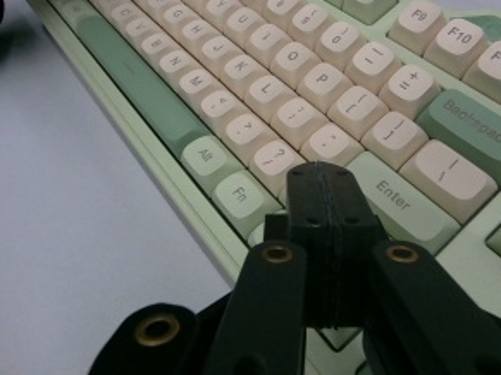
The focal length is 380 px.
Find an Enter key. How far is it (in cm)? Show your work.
Pixel: (396, 196)
Edge pixels: (347, 167), (443, 243)
Size in pixels = √((443 − 347)² + (243 − 167)²) = 122 px
True size ≈ 3.9 cm
Distance = focal length × true size ÷ size in pixels = 380 × 3.9 ÷ 122 = 12.1 cm
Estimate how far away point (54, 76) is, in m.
0.233
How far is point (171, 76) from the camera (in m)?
0.173
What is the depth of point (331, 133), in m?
0.140
